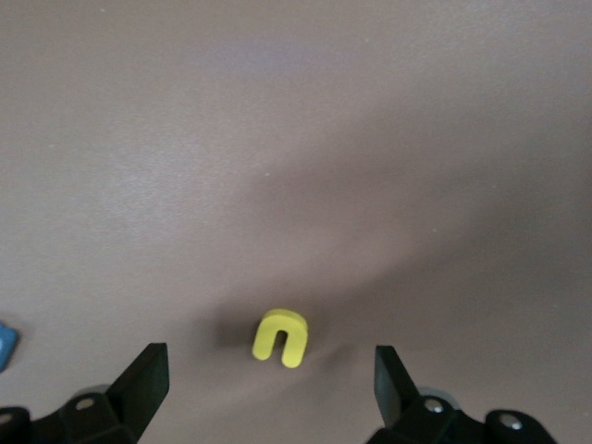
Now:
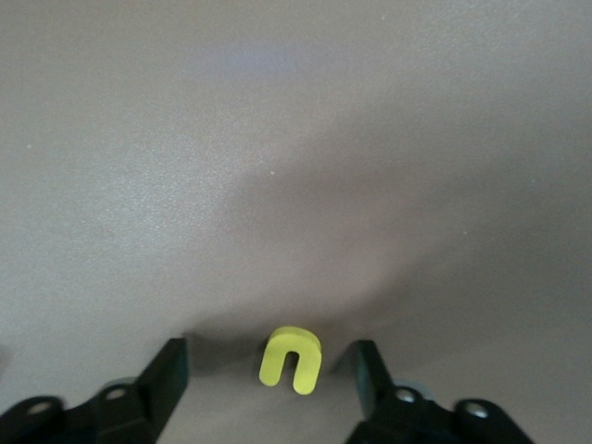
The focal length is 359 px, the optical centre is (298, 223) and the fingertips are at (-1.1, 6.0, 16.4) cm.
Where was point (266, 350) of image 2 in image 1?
[258, 329]
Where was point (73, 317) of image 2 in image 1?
[89, 298]
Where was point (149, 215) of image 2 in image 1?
[157, 209]
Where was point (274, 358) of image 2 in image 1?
[266, 336]
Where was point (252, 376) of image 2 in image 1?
[247, 350]
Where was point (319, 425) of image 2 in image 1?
[305, 393]
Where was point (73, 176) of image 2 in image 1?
[90, 173]
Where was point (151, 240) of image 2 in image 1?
[159, 231]
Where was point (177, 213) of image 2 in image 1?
[182, 207]
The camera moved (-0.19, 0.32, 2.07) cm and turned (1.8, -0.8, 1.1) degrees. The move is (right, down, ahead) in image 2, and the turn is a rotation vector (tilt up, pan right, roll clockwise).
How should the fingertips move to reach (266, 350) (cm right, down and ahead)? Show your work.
Same point in image 1: (258, 329)
Lens distortion: small
Without the rotation = (258, 329) rotated by (-1.8, 0.8, -1.1) degrees = (265, 342)
Shift in y = 342 - 350 = -8 px, too small to triangulate
Depth ~ 14.5 cm
Right of the camera = (x - centre x) * depth / focal length = (266 - 298) * 14.5 / 359 = -1.3 cm
Down from the camera = (y - centre y) * depth / focal length = (350 - 223) * 14.5 / 359 = 5.1 cm
From the fingertips = (right, down, depth) - fingertips = (-1.3, 5.1, 14.5) - (-1.1, 6.0, 16.4) = (-0.2, -0.9, -1.9) cm
Would closing now pinch that exact spot? maybe
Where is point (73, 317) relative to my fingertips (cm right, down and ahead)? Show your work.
Same point in image 1: (89, 298)
Lens distortion: small
Without the rotation = (89, 298) rotated by (-1.8, 0.8, -1.1) degrees = (96, 313)
Shift in x = 96 - 73 = 23 px
Pixels from centre = 96 - 298 = -202 px
Depth = (focal length * move right - pixels from centre * move ahead) / shift = (359 * (-0.19) - (-202) * 2.07) / 23 = (-68.21 - (-418.14)) / 23 = 349.93 / 23 = 15.2 cm
Right of the camera = (x - centre x) * depth / focal length = (73 - 298) * 15.2 / 359 = -9.5 cm
Down from the camera = (y - centre y) * depth / focal length = (317 - 223) * 15.2 / 359 = 4.0 cm
From the fingertips = (right, down, depth) - fingertips = (-9.5, 4.0, 15.2) - (-1.1, 6.0, 16.4) = (-8.4, -2.0, -1.2) cm
Would closing now pinch that exact spot? no
